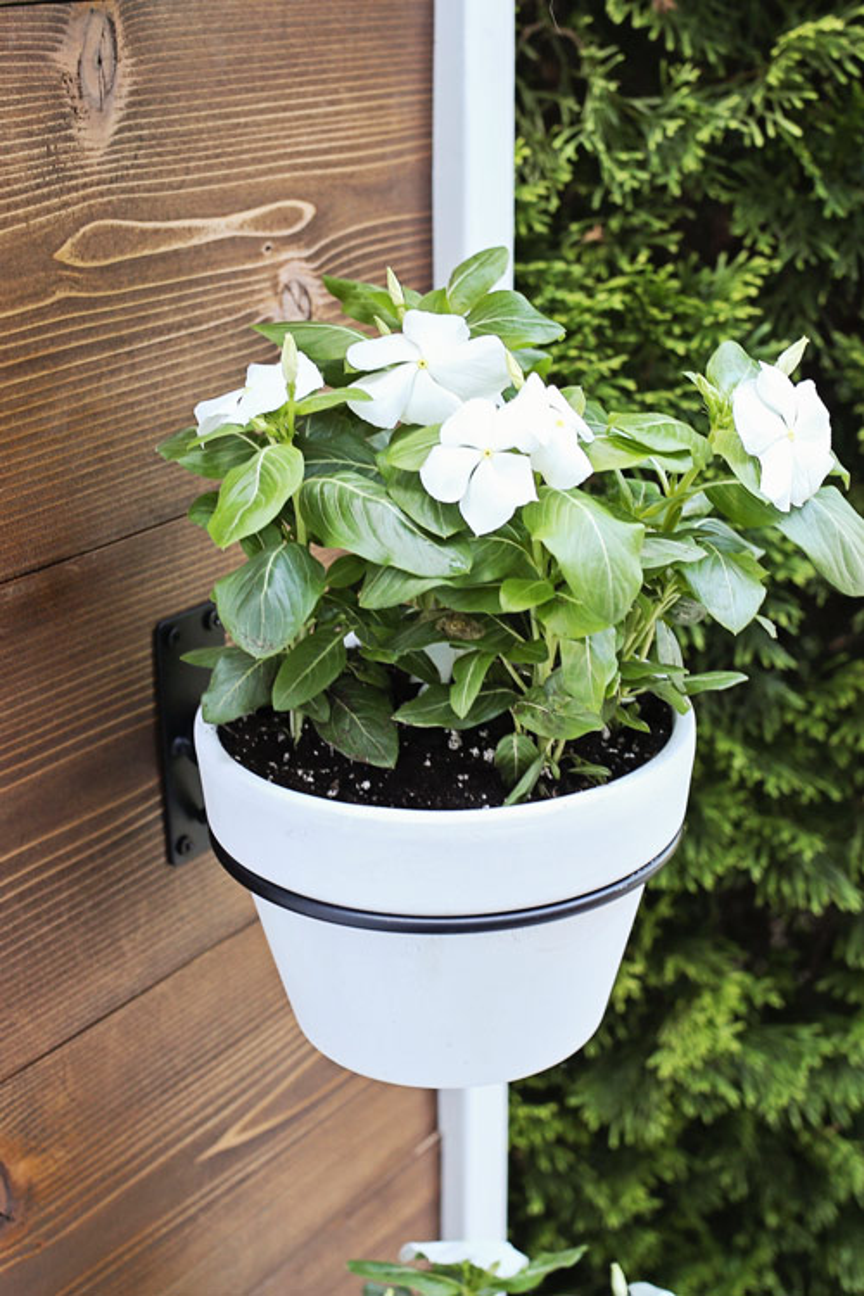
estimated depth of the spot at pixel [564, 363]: 0.984 m.
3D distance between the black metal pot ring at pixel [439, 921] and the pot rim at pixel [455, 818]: 0.036 m.
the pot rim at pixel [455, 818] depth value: 0.585 m.
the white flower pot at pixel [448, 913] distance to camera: 0.599 m.
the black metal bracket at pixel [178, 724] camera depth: 0.739 m.
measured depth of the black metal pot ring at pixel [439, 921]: 0.599 m.
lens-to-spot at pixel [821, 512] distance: 0.598 m.
